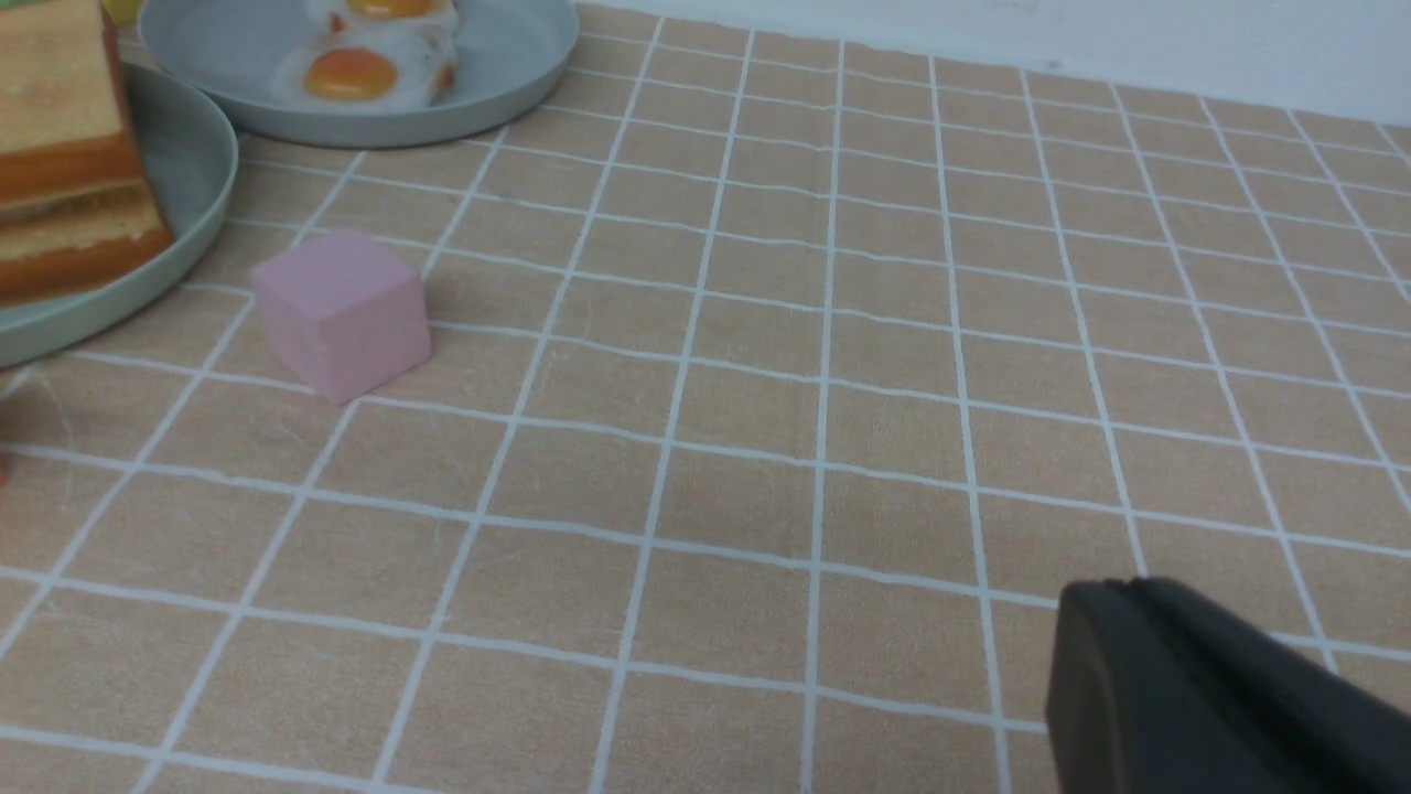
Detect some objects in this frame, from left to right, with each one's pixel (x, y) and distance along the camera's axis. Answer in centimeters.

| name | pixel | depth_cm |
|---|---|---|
| toast sandwich | [79, 211] | 32.0 |
| gray plate | [189, 147] | 38.4 |
| pink cube | [342, 311] | 28.5 |
| fried egg | [398, 68] | 43.3 |
| gray plate | [512, 54] | 47.4 |

